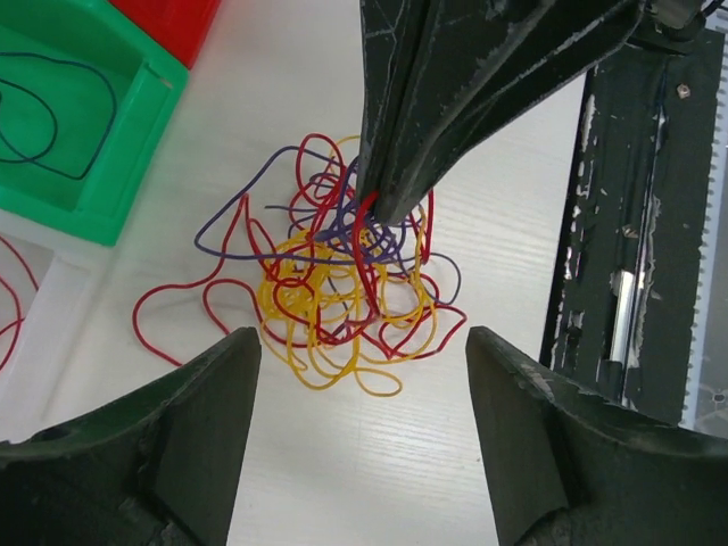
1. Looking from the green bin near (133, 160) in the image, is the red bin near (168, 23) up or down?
Up
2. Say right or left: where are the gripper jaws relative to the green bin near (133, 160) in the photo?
Right
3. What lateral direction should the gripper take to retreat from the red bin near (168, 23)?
Right
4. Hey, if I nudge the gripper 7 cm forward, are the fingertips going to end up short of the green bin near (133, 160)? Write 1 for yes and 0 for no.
1
